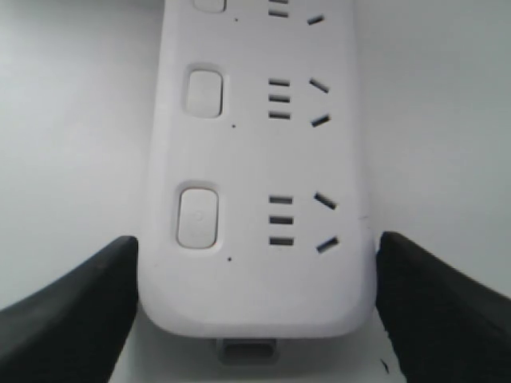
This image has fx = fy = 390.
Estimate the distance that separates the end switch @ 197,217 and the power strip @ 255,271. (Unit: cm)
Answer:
2.3
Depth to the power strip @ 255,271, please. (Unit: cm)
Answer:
11.3
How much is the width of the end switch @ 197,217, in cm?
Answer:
1.2
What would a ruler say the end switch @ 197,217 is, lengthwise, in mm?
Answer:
18
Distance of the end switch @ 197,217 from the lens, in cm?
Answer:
11.6
